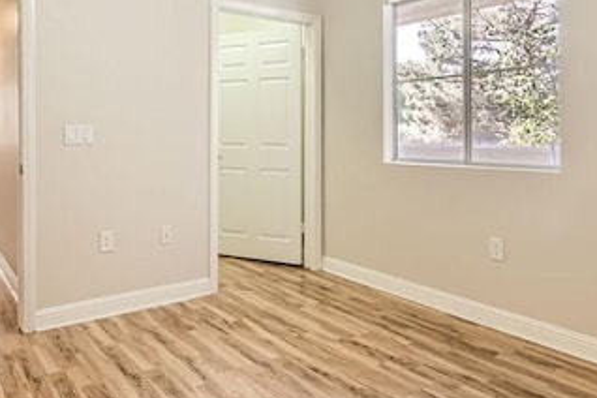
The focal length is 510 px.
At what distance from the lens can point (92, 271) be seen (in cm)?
307

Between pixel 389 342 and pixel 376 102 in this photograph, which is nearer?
pixel 389 342

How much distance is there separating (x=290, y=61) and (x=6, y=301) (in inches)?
107

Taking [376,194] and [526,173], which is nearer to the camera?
[526,173]

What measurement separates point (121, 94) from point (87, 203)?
69cm

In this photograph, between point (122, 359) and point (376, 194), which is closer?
point (122, 359)

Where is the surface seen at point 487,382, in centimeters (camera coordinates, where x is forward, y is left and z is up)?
(252, -83, -80)

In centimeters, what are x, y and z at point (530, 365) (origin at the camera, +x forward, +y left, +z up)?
(271, -110, -77)

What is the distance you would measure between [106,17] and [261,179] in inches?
76.3

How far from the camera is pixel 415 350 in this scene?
283 centimetres

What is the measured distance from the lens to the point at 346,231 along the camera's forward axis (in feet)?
13.2

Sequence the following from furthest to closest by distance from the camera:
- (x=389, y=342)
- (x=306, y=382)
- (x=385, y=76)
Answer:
(x=385, y=76) → (x=389, y=342) → (x=306, y=382)

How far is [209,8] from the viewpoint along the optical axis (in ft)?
10.9

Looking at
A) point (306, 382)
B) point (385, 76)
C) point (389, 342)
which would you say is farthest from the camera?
point (385, 76)

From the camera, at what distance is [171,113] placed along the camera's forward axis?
10.7ft

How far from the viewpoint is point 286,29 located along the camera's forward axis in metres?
4.08

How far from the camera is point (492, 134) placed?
10.2ft

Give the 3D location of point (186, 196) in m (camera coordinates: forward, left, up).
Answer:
(3.42, 0.77, 0.04)

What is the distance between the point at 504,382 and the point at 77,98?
2.64 metres

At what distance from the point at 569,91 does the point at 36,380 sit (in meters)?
2.93

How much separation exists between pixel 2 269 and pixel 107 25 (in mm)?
2209

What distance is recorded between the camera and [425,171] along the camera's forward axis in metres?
3.40

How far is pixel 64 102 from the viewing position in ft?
9.26
